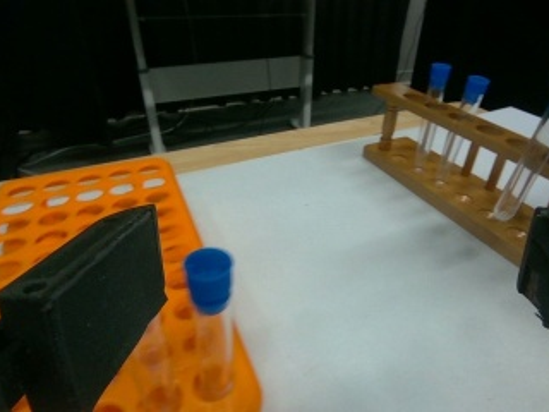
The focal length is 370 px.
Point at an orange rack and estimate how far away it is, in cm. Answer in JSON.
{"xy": [47, 206], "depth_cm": 26.2}
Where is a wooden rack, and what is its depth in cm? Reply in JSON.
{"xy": [464, 198], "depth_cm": 35.7}
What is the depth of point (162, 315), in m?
0.189
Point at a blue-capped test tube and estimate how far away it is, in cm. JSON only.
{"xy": [440, 67], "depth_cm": 33.6}
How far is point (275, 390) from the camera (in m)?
0.208
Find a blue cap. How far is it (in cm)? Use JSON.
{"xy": [208, 261], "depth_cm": 12.7}
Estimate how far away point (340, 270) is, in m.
0.289
